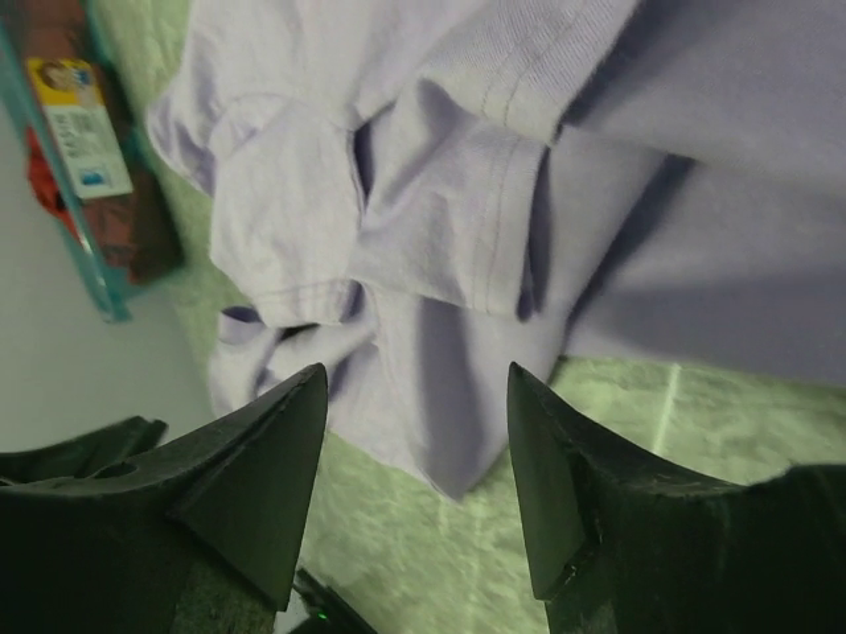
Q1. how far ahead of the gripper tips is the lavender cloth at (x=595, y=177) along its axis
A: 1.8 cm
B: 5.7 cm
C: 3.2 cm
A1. C: 3.2 cm

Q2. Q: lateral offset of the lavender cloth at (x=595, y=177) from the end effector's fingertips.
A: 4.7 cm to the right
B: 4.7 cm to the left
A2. A: 4.7 cm to the right

